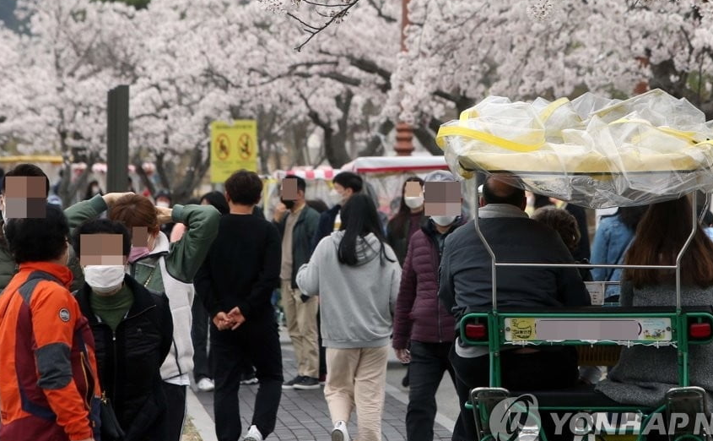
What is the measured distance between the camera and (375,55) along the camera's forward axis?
5570 centimetres

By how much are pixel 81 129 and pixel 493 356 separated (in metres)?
61.8

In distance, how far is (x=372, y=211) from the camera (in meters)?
17.0

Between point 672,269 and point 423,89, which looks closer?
point 672,269

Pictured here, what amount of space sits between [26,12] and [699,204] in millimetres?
68143

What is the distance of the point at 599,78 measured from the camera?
3794 centimetres

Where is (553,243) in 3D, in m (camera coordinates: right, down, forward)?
(0.90, 0.11, 11.90)

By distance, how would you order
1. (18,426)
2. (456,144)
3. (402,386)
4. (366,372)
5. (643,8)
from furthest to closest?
(643,8)
(402,386)
(366,372)
(456,144)
(18,426)

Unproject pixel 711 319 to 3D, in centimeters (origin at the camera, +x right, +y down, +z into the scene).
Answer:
(151, 42, 1108)

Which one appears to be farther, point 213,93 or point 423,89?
point 213,93

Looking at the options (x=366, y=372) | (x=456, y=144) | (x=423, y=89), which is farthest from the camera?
(x=423, y=89)

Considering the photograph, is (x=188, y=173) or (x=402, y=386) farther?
(x=188, y=173)

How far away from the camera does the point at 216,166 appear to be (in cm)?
4170

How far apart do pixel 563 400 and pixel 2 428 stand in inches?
104

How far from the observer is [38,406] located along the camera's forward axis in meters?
9.67

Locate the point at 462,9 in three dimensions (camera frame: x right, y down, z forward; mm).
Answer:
(1735, -3435, 42536)

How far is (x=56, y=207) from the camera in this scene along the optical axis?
10437 mm

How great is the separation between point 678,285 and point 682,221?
0.56 metres

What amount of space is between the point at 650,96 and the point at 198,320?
47.5 feet

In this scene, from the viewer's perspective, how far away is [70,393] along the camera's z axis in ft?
31.3

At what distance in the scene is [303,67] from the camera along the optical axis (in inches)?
2183

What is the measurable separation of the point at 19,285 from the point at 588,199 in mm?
3185

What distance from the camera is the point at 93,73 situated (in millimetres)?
76339
